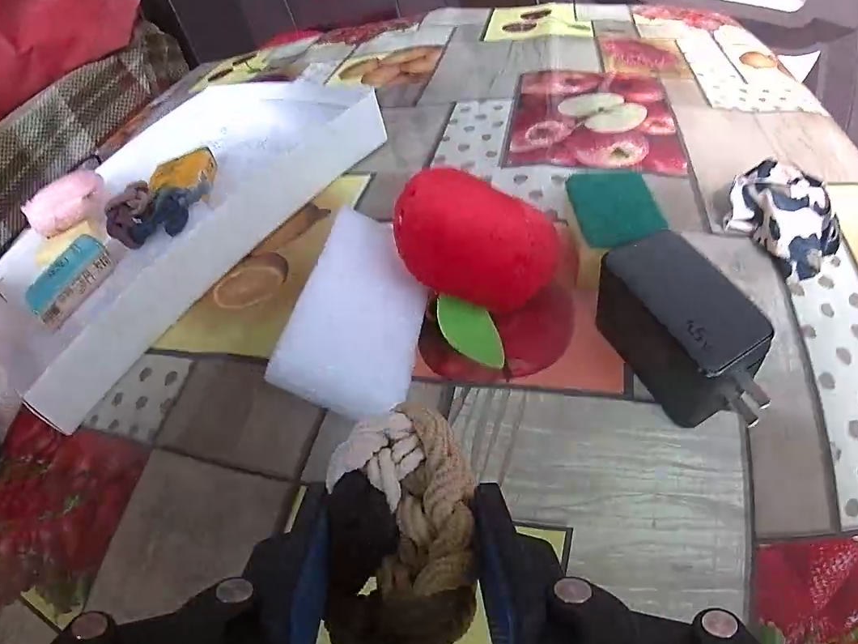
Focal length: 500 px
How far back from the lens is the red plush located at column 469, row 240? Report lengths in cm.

18.0 cm

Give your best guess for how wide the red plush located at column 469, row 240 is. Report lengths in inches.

1.8 in

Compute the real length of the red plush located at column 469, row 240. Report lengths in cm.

6.7 cm

